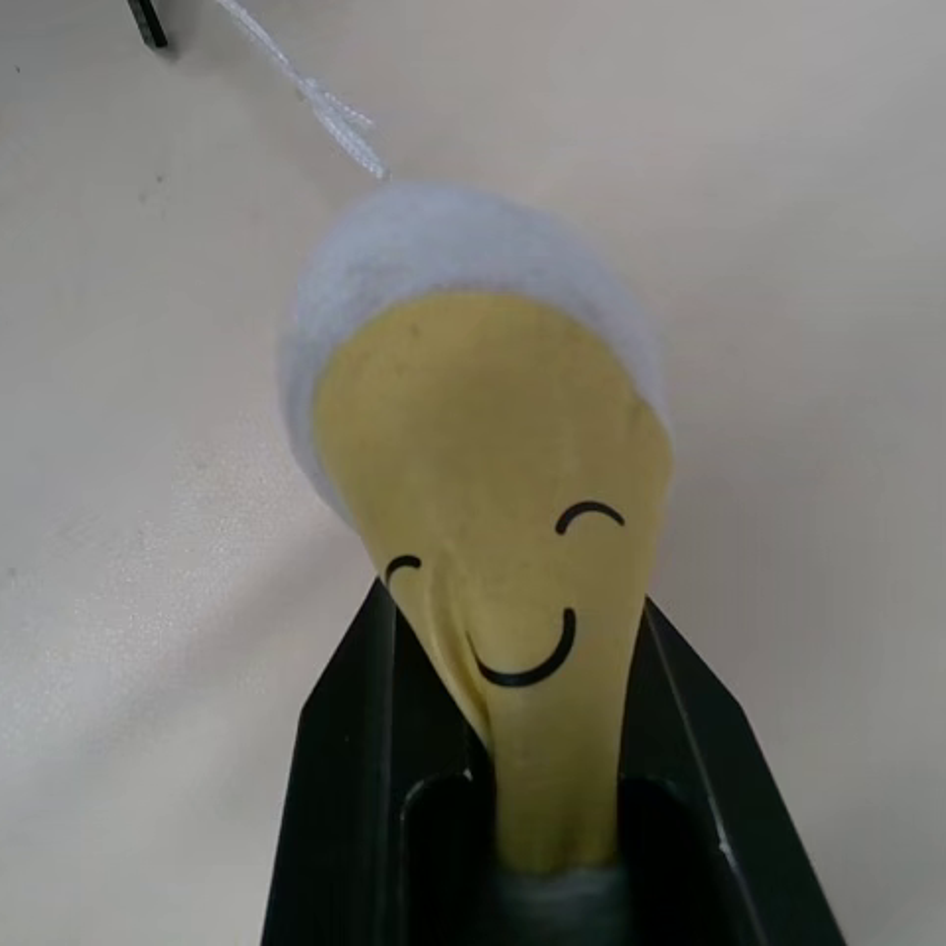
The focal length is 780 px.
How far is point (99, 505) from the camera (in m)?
0.132
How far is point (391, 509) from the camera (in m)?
0.065
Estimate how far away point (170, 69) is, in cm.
13.7
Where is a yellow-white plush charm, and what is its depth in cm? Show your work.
Position in the image: (473, 403)
Edges: (386, 582), (669, 439)
Apparent span = sqrt((669 - 386)^2 + (582 - 439)^2) = 317 px
Physical span: about 2.9 cm
Depth = focal length * physical span / apparent span = 780 * 2.9 / 317 = 7.1 cm
